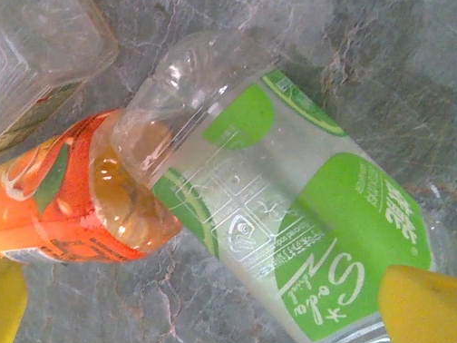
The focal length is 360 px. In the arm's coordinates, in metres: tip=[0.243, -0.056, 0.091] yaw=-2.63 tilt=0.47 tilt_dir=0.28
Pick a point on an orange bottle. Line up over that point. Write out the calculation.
Orange bottle: pixel (17, 205)
Going straight down, the gripper lands at: (227, 245)
Offset right in the image ≈ -0.092 m
Offset up in the image ≈ -0.008 m (measured in the arm's xy plane; from this camera angle, the point appears above the landing spot)
Image right, in the arm's axes = (cos(yaw), sin(yaw)) = (cos(-2.63), sin(-2.63)) = (-0.872, -0.490)
Image up, in the arm's axes = (-sin(yaw), cos(yaw)) = (0.490, -0.872)
Move = offset right × image right + offset up × image up = -0.092 × (-0.872, -0.490) + (-0.008) × (0.490, -0.872) = (0.076, 0.052) m
New position = tip + move = (0.243, -0.056) + (0.076, 0.052) = (0.319, -0.004) m
Distance to move = √(0.076² + 0.052²) = 0.092 m
Lined up to begin with (within 0.02 m)? 0.092 ≥ 0.02, so no
